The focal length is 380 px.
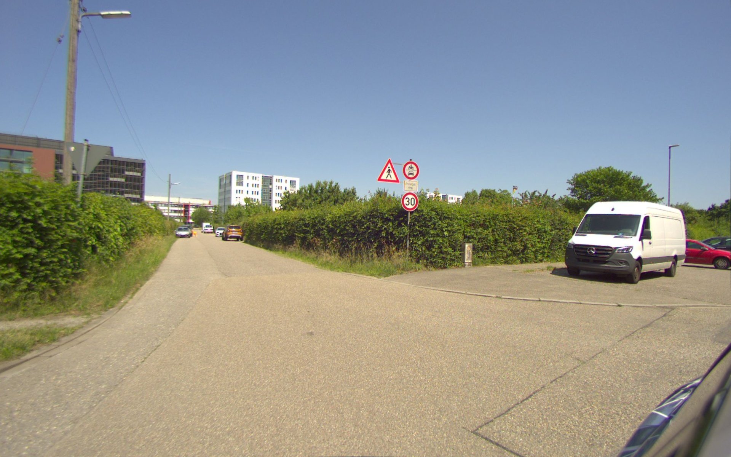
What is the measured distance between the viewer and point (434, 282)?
9548 mm

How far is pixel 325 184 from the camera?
28139mm

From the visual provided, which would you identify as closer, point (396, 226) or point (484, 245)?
point (396, 226)

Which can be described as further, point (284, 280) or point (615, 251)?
point (615, 251)

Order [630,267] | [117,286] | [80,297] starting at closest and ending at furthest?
[80,297] < [117,286] < [630,267]

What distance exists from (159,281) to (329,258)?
21.5ft

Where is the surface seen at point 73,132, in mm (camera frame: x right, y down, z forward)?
(-7767, -2391, 10219)

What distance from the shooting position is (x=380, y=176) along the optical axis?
11815 mm

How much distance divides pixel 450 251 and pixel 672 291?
6003mm

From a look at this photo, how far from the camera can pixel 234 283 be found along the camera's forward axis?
30.7 ft

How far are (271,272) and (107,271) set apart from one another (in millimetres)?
4775

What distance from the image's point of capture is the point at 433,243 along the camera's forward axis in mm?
12633

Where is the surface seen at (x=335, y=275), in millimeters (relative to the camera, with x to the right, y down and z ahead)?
(-725, 1441, 10956)

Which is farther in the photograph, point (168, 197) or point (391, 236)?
point (168, 197)

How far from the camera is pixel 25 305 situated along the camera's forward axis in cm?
581

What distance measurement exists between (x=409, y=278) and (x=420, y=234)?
7.96 ft

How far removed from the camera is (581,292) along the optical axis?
8640mm

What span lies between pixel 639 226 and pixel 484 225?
4.81 m

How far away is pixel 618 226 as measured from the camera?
13167 mm

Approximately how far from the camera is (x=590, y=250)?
11.9 m

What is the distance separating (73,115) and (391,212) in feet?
31.0

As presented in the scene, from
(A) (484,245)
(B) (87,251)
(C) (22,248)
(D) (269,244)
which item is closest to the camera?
(C) (22,248)

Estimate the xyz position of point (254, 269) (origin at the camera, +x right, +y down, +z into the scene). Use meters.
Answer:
(-3.69, 1.51, 13.16)
